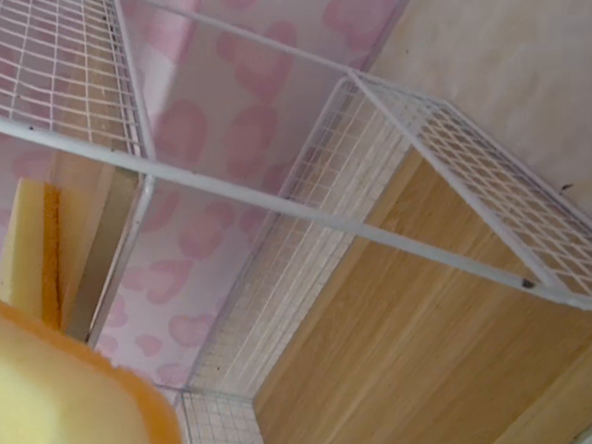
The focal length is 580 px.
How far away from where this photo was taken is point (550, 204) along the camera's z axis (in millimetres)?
350

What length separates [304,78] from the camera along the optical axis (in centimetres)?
54.8

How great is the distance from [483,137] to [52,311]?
0.291m

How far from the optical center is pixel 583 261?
0.298 meters

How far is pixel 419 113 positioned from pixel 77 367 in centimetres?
37.6

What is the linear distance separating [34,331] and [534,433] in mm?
285

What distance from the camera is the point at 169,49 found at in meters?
0.489

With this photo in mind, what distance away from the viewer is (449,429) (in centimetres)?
37.0

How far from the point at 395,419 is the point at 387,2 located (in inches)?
12.60

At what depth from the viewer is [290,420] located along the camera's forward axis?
1.622ft

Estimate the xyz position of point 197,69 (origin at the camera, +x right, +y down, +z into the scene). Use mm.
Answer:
(-89, -128, 508)

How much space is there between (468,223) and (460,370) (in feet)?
0.264

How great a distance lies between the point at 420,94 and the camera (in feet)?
1.487

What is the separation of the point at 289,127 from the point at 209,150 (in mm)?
78

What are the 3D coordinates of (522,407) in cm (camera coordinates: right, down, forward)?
(10.5, 8.6, 33.8)

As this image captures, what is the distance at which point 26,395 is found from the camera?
90 millimetres

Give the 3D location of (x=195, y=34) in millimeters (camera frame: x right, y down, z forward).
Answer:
(-88, -152, 489)

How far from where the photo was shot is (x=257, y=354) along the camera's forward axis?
0.578 m
